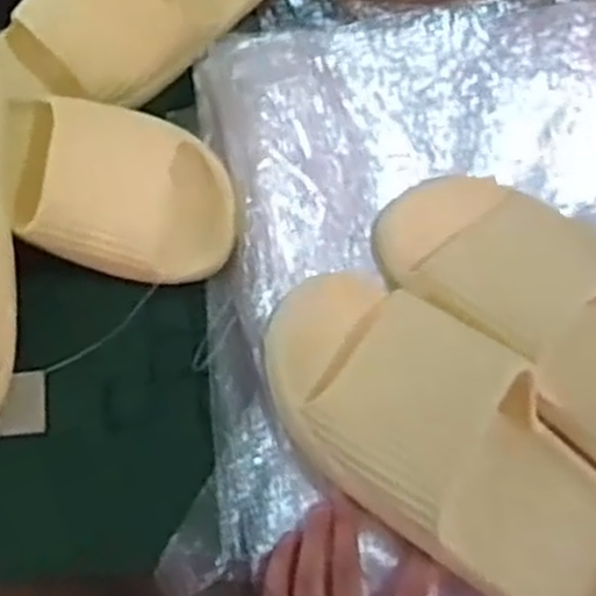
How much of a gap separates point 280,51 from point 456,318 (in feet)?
0.679

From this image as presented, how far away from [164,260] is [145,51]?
14.9 centimetres

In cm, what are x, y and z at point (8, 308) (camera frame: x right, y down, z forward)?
(-17.7, 0.7, 54.4)

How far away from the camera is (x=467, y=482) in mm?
506

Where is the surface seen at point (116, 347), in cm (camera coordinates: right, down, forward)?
(-11.5, 3.2, 57.3)

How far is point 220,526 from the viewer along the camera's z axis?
0.522 m

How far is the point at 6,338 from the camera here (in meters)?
0.540

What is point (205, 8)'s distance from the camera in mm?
602

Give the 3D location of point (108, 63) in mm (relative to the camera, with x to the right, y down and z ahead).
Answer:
(-129, -160, 598)

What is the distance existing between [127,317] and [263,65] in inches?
7.32

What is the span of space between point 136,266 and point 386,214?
0.536ft

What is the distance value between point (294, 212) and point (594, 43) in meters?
0.243

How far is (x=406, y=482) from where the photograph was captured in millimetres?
506

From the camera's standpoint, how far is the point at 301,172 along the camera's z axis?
1.889 ft

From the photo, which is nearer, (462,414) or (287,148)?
(462,414)

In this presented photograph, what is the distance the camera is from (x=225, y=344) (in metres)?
0.566

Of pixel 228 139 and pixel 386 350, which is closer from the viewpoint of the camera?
pixel 386 350

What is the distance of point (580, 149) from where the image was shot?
623mm

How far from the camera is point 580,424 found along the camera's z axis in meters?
0.537

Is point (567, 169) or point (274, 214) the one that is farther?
point (567, 169)

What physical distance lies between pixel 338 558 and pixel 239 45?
32.1cm
